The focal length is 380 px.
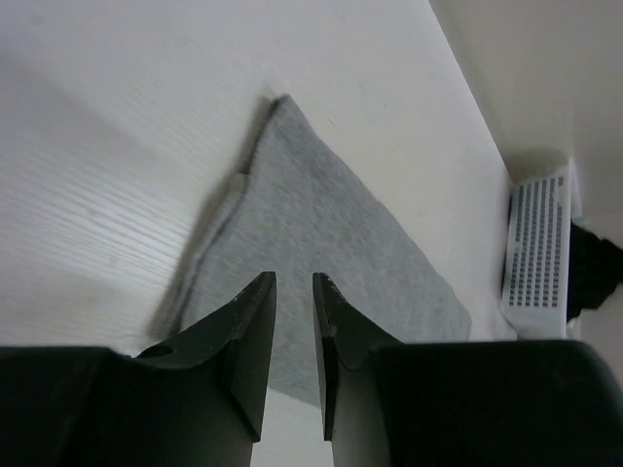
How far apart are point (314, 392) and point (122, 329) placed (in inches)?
6.58

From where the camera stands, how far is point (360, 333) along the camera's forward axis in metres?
0.086

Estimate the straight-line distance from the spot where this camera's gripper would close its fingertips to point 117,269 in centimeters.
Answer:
9.6

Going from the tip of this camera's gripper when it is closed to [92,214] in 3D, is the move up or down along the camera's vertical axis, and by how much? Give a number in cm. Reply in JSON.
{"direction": "up", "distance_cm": 2.8}

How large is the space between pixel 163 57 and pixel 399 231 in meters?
0.280

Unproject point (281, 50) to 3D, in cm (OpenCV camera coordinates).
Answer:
(-1.6, -13.8, 27.6)

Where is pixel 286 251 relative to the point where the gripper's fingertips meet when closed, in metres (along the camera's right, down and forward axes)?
(-0.008, -0.007, 0.127)

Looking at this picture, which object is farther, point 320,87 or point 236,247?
point 320,87

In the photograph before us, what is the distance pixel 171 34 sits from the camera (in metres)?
0.211

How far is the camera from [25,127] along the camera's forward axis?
0.160m

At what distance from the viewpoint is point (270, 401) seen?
264mm

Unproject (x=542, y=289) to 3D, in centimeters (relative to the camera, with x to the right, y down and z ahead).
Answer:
(40.0, 8.5, 63.1)

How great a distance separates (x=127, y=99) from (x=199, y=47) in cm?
6.0

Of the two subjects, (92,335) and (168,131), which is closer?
(92,335)

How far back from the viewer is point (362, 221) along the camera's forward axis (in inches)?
13.80

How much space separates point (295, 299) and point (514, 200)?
0.639 m

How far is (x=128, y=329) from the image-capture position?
191mm

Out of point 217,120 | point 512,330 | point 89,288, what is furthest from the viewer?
point 512,330

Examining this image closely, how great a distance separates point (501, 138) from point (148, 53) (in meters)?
0.682

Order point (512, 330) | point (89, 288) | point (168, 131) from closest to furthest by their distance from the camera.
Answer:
1. point (89, 288)
2. point (168, 131)
3. point (512, 330)

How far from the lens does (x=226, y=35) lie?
239 millimetres

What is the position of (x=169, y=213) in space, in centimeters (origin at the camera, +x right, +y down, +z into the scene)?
(-7.4, -1.4, 20.9)

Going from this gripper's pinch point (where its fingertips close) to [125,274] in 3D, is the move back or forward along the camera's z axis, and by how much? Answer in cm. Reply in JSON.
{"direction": "forward", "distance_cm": 4.1}

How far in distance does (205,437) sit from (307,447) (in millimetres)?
260

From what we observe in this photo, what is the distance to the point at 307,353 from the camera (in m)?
0.292

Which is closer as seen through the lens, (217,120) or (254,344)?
(254,344)

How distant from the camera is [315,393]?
0.300m
